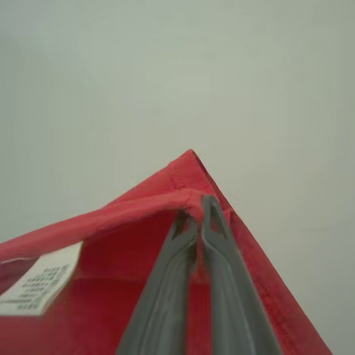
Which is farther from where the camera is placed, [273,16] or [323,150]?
[273,16]

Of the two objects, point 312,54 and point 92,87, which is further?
point 92,87

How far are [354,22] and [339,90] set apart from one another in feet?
0.475

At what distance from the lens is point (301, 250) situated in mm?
415

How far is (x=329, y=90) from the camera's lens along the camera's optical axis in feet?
1.392

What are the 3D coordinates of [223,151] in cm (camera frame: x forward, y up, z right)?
(46.2, 5.1, 8.9)

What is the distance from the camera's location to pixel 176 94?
492 mm

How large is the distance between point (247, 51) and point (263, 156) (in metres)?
0.218

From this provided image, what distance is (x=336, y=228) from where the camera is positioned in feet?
1.319

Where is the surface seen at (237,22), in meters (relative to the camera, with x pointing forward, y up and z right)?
(0.478, 0.319, 0.122)

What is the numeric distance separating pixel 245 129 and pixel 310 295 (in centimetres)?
32.7

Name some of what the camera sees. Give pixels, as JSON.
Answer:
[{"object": "garment", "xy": [91, 256]}]

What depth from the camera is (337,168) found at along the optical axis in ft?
1.343

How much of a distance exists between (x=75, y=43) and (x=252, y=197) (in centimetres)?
49.5

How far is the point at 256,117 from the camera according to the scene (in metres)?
0.452

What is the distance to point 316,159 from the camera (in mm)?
420

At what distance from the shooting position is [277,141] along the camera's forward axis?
1.441 ft
